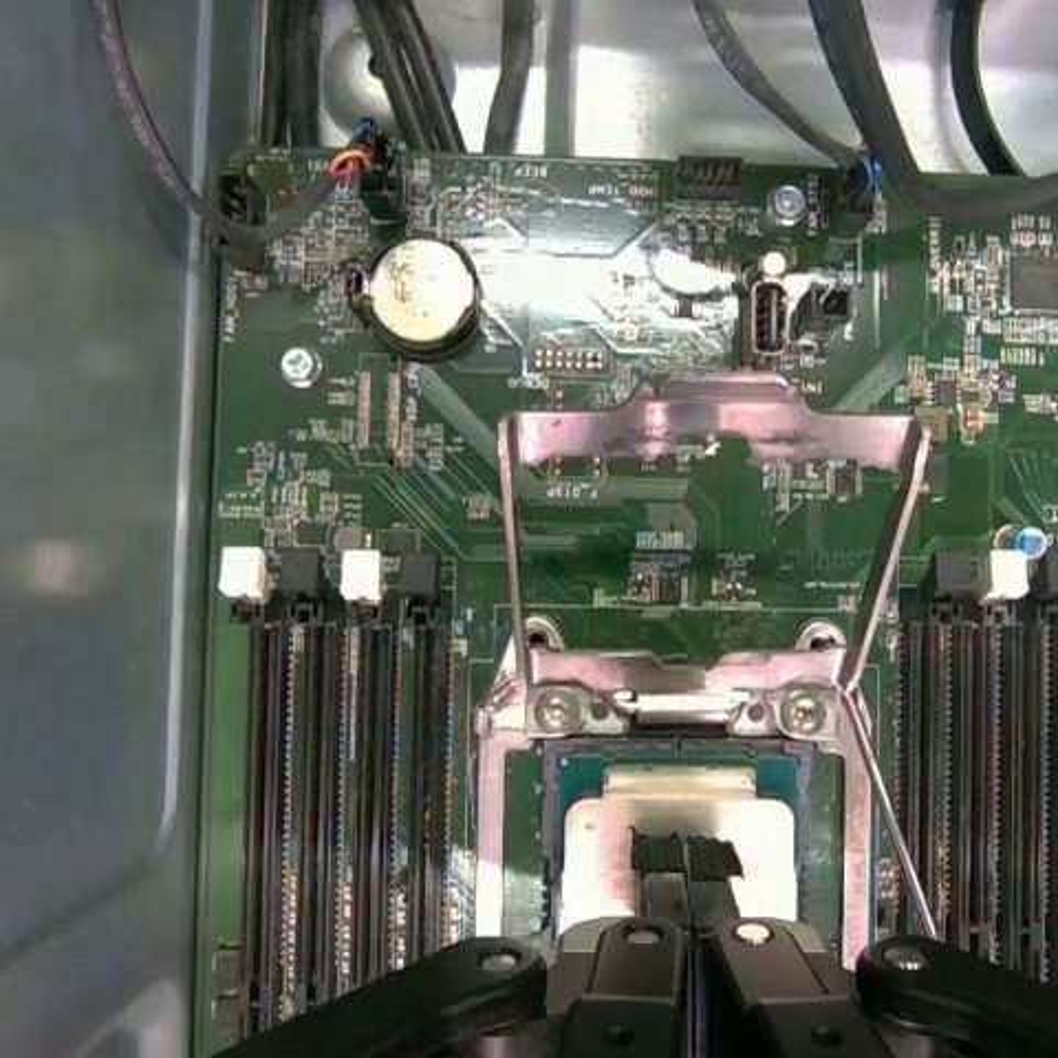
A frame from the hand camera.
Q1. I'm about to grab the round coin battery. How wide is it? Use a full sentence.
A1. For the round coin battery, the width is 24 mm.

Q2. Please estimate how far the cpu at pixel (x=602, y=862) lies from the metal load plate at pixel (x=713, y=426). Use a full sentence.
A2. The distance from the cpu to the metal load plate is 87 mm.

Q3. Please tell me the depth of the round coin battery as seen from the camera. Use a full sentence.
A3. The round coin battery is at a depth of 167 mm.

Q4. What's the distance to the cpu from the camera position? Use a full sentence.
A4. The cpu is at a depth of 161 mm.

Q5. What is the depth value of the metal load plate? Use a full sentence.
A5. The metal load plate has a depth from the camera of 120 mm.

